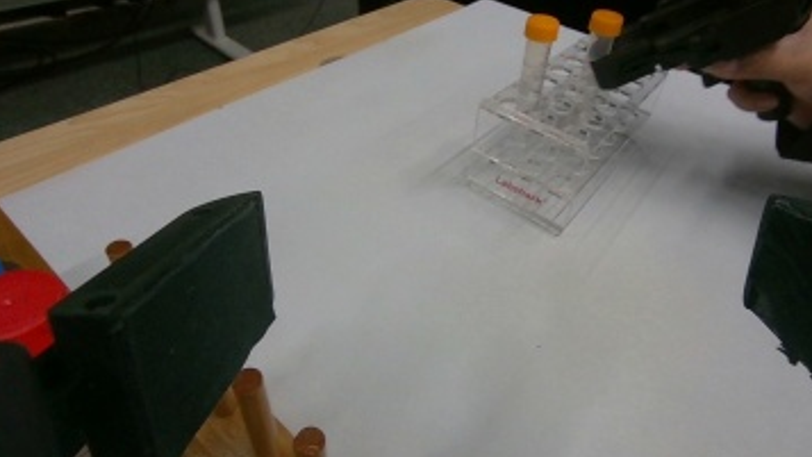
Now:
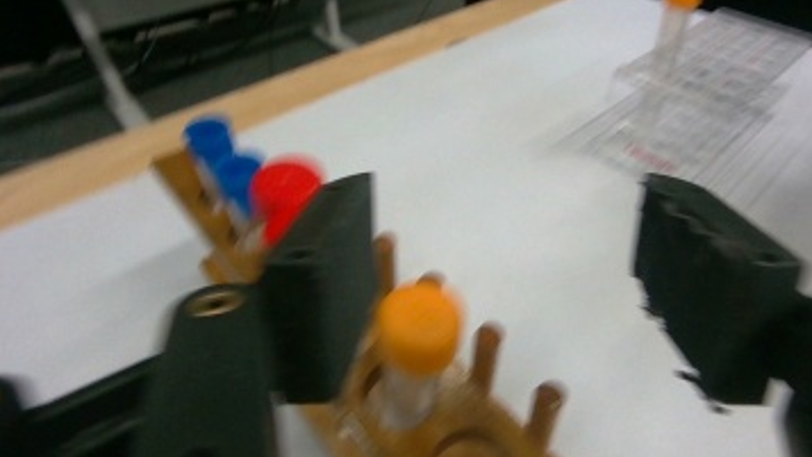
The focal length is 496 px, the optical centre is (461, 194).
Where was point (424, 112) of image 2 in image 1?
[288, 143]
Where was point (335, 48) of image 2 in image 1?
[221, 52]
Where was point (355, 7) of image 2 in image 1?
[243, 7]
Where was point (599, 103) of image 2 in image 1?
[474, 129]
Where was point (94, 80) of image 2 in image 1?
out of view
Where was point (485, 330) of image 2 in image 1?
[307, 435]
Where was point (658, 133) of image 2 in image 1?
[527, 164]
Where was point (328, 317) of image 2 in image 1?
on the gripper
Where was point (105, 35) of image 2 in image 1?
out of view
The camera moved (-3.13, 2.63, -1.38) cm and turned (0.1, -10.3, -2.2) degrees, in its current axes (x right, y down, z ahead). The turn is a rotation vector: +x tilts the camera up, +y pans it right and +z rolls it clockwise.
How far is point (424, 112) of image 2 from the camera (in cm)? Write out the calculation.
In image 1: (288, 143)
Lens distortion: small
With the camera's turn undone = (288, 143) rotated by (-0.1, 10.3, 2.2) degrees = (385, 141)
Parallax in x = 385 - 424 = -39 px
Pixels from centre = 385 - 461 = -76 px
Depth = (focal length * move right - pixels from centre * move ahead) / parallax = (496 * (-3.13) - (-76) * (-1.38)) / (-39) = (-1552.48 - 104.88) / (-39) = -1657.36 / (-39) = 42.5 cm
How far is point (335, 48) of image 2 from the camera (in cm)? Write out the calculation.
In image 1: (221, 52)
Lens distortion: small
With the camera's turn undone = (221, 52) rotated by (-0.1, 10.3, 2.2) degrees = (328, 55)
Parallax in x = 328 - 335 = -7 px, too small to triangulate
Depth: about 185.4 cm
